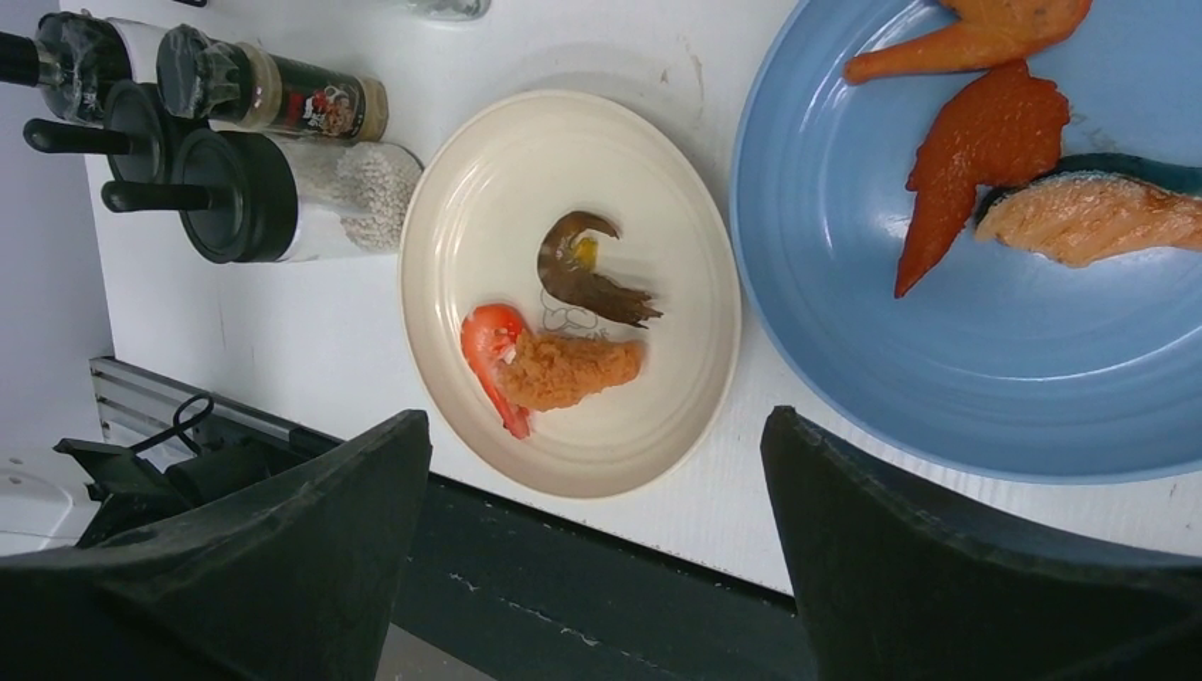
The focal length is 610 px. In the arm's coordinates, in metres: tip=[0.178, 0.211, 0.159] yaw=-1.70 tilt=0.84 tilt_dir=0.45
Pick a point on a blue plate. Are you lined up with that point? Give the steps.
Blue plate: at (808, 355)
Going straight down, the gripper lands at: (770, 329)
Gap right in the picture: about 0.023 m
Gap up in the picture: about -0.005 m
Picture right, in the arm's axes = (cos(yaw), sin(yaw)) = (cos(-1.70), sin(-1.70)) = (-0.129, -0.992)
Picture up, in the arm's axes = (-sin(yaw), cos(yaw)) = (0.992, -0.129)
Move = gap right * picture right + gap up * picture up = 0.023 * (-0.129, -0.992) + (-0.005) * (0.992, -0.129) = (-0.008, -0.022) m
Goal = tip + move = (0.178, 0.211) + (-0.008, -0.022) = (0.170, 0.189) m
Distance to move = sqrt((-0.008)^2 + (-0.022)^2) = 0.023 m
Lined up (within 0.02 m)? 0.023 >= 0.02, so no
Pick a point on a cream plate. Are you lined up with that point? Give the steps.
Cream plate: at (468, 156)
Going straight down, the gripper lands at: (770, 329)
Gap right in the picture: about -0.152 m
Gap up in the picture: about 0.079 m
Picture right, in the arm's axes = (cos(yaw), sin(yaw)) = (cos(-1.70), sin(-1.70)) = (-0.129, -0.992)
Picture up, in the arm's axes = (-sin(yaw), cos(yaw)) = (0.992, -0.129)
Move = gap right * picture right + gap up * picture up = -0.152 * (-0.129, -0.992) + 0.079 * (0.992, -0.129) = (0.098, 0.141) m
Goal = tip + move = (0.178, 0.211) + (0.098, 0.141) = (0.276, 0.352) m
Distance to move = sqrt(0.098^2 + 0.141^2) = 0.172 m
Lined up (within 0.02 m)? 0.172 >= 0.02, so no
